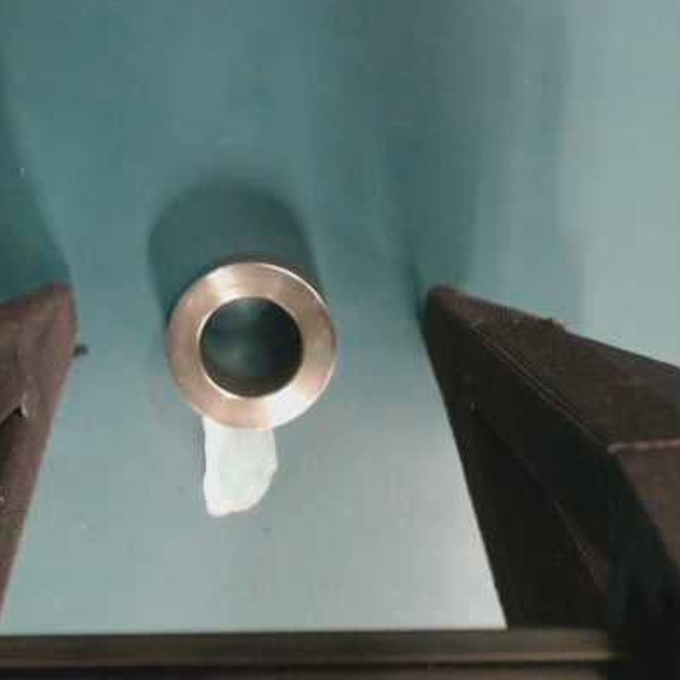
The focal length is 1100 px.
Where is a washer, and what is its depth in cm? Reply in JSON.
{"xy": [253, 343], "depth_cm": 15.3}
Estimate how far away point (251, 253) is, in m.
0.16
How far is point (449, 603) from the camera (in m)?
0.17
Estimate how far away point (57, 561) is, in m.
0.16
